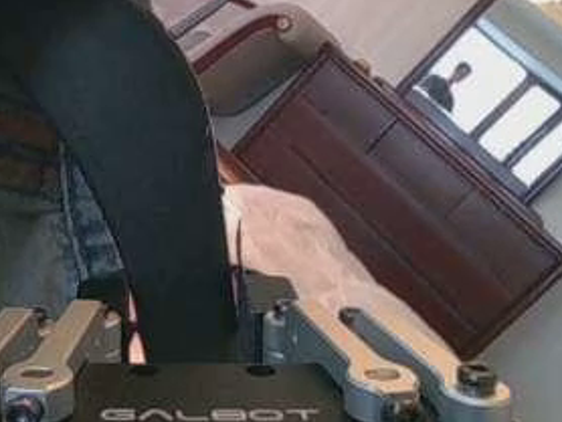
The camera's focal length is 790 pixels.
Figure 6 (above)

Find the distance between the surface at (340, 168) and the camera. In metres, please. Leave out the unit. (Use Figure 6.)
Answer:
3.02
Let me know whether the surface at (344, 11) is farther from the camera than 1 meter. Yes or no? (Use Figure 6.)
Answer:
yes
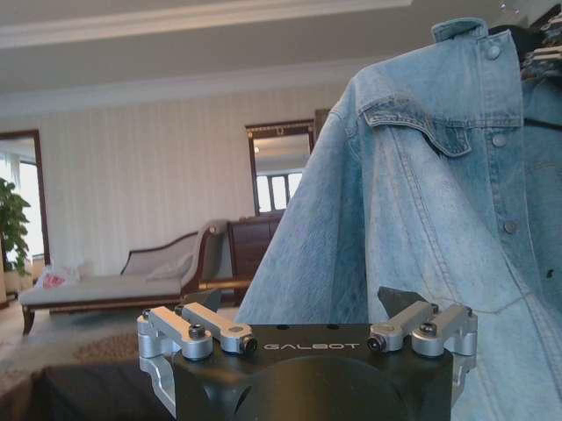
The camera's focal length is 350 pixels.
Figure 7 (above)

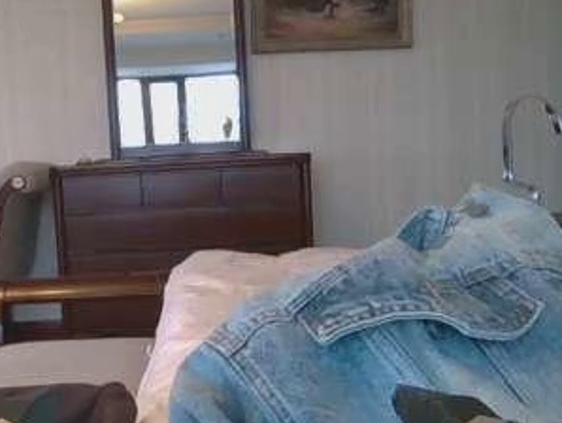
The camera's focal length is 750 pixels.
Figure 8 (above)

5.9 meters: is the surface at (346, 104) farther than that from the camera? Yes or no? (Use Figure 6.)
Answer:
no
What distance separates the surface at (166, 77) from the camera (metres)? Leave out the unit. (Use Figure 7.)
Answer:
3.62
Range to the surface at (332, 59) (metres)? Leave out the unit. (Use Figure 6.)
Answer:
3.02
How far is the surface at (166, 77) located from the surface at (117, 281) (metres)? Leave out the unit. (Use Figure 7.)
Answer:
2.13
